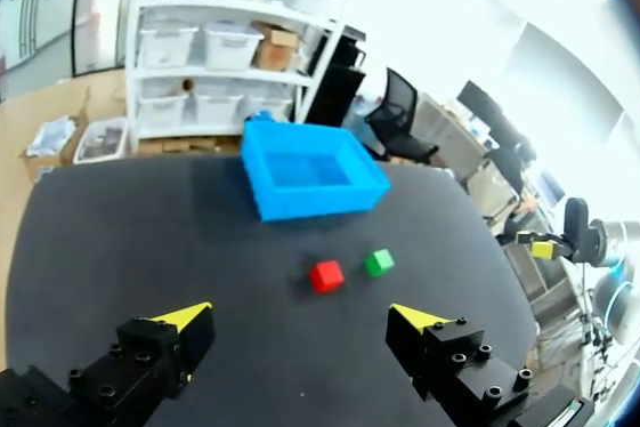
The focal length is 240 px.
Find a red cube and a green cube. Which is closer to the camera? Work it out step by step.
Red cube: pixel (324, 276), depth ≈ 29.9 cm
Green cube: pixel (380, 262), depth ≈ 34.6 cm
Depths: 29.9 < 34.6
Closer: red cube
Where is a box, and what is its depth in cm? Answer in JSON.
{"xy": [317, 199], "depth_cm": 35.6}
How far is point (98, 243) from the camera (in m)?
0.230
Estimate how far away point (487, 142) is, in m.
1.947
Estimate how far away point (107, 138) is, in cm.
105.7
